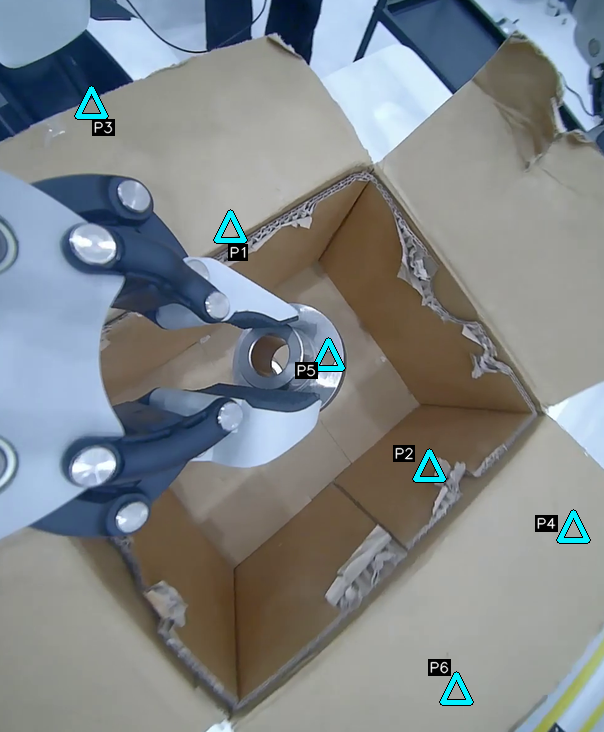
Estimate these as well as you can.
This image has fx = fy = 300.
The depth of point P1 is nineteen centimetres.
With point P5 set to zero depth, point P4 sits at seven centimetres.
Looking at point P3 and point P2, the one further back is point P2.
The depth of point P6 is seventeen centimetres.
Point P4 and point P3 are forty-three centimetres apart.
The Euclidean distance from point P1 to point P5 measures twelve centimetres.
